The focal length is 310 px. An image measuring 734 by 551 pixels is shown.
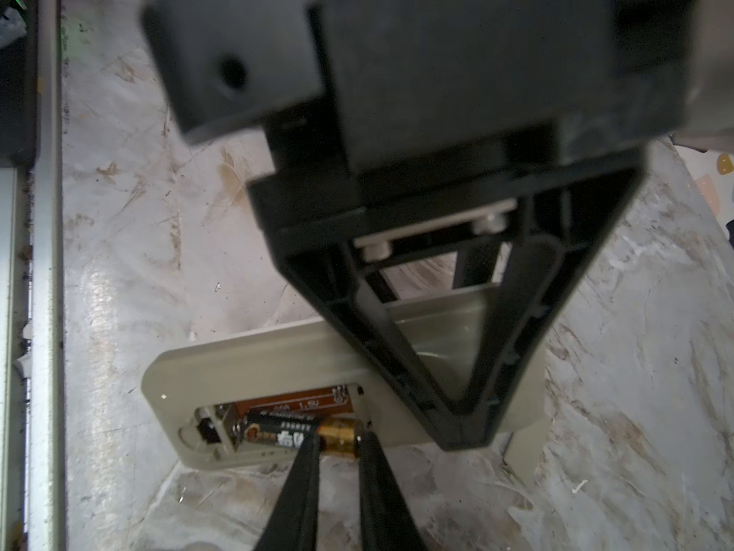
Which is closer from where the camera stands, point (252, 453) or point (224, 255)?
point (252, 453)

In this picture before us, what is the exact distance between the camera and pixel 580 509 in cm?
24.0

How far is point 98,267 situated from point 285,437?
0.15m

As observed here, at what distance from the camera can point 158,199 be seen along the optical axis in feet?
0.62

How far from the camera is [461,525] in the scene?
0.20 meters

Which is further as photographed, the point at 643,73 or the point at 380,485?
the point at 380,485

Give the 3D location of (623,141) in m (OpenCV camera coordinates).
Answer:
(0.035, -0.017, 0.046)

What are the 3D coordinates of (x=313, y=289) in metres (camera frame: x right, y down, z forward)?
(-0.011, 0.003, 0.061)

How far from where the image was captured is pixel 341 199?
0.05m

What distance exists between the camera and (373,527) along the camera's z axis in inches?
2.54

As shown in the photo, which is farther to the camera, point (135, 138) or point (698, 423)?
point (698, 423)

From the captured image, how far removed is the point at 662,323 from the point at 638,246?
80mm

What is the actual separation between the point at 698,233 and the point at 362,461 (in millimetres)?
548

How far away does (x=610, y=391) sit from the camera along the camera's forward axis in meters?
0.29

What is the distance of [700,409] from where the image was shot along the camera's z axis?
0.32 metres

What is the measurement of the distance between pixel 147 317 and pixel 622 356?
386mm

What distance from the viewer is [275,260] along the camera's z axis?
0.185ft

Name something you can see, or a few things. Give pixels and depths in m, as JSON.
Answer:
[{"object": "table", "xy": [121, 191], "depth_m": 0.183}, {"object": "remote control", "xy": [249, 367], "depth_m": 0.095}, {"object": "battery", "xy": [283, 430], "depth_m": 0.101}]
